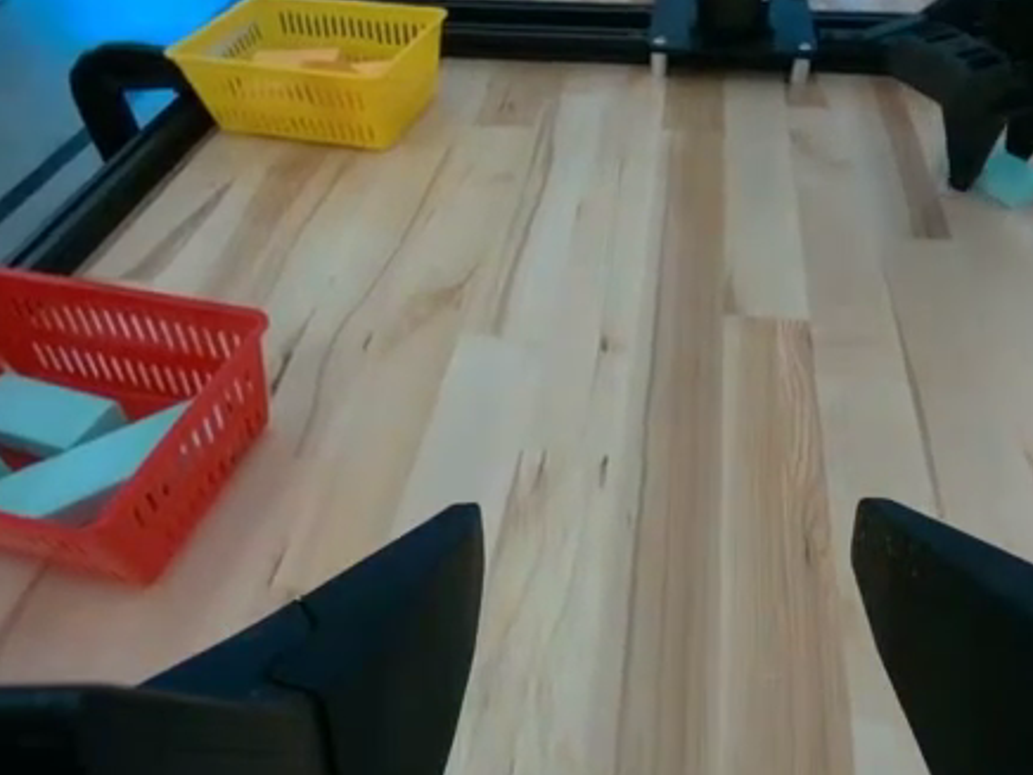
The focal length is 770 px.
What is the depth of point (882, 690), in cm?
26.4
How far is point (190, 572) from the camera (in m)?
0.30
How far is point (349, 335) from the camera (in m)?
0.39
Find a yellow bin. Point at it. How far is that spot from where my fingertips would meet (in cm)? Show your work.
Where the fingertips would meet: pixel (669, 537), depth ≈ 11.0 cm
Yellow bin: pixel (349, 110), depth ≈ 49.3 cm
Ahead = object depth - fingertip depth = 49.3 - 11.0 = 38.3 cm
Right of the fingertips ≈ -17.0 cm
Down from the fingertips ≈ -20.8 cm
Distance = √(ahead² + right² + down²) = √(38.3² + (-17.0)² + (-20.8)²) = 46.8 cm
